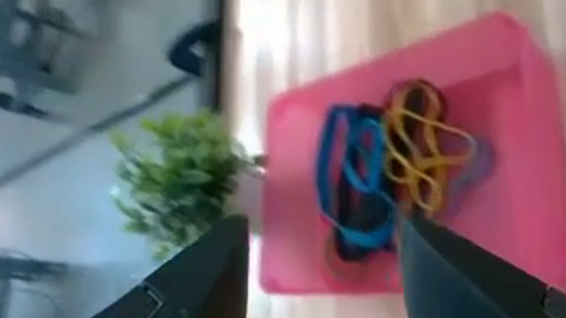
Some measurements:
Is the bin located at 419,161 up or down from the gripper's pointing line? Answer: down
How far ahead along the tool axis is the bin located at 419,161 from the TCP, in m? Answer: 0.32 m
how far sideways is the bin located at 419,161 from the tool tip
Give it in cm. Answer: 10 cm to the right
